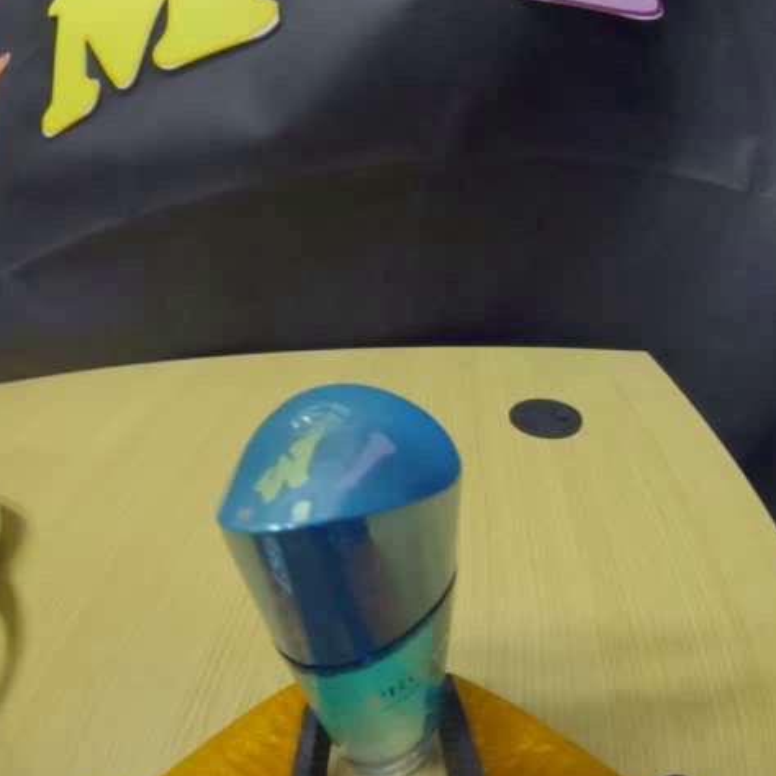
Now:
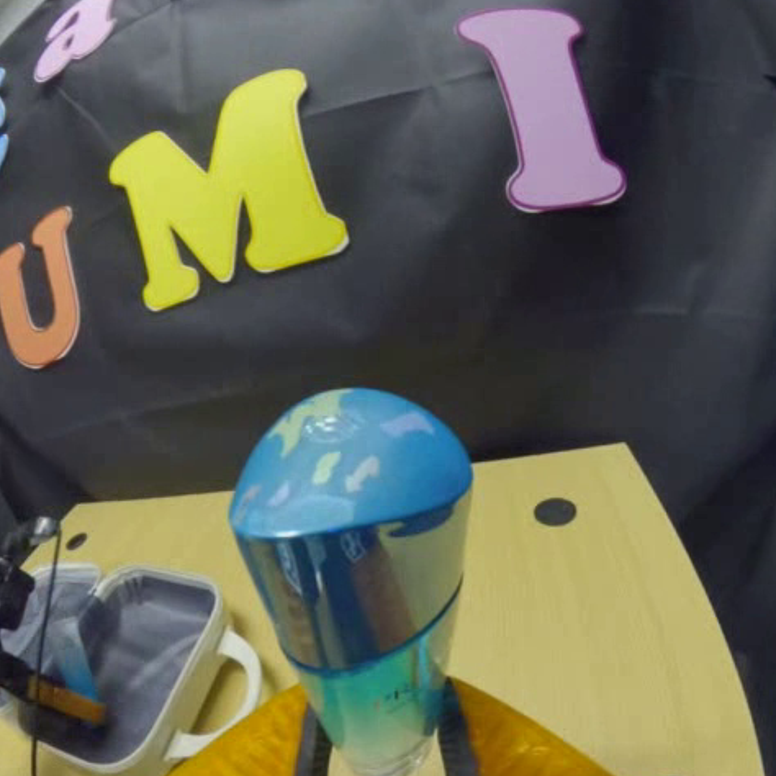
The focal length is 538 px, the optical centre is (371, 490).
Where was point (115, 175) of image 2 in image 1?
[53, 8]
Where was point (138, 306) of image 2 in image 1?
[35, 135]
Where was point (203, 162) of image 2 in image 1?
out of view
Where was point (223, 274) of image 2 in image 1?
[124, 79]
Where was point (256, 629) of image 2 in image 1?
[45, 515]
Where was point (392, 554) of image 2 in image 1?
on the gripper
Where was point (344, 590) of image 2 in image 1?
on the gripper
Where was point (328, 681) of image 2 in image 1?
on the gripper
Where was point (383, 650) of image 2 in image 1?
on the gripper
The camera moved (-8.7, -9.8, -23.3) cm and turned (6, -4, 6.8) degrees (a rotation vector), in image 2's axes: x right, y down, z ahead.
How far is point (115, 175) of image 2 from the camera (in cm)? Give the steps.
Same point in image 1: (53, 8)
Lens distortion: too large to triangulate
Estimated depth ≈ 61.8 cm
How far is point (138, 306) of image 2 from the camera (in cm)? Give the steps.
Same point in image 1: (35, 135)
Lens distortion: too large to triangulate
Estimated depth ≈ 75.6 cm
